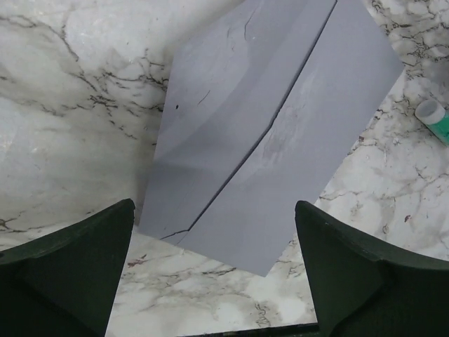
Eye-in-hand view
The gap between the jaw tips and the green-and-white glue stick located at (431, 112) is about 22.5 cm.
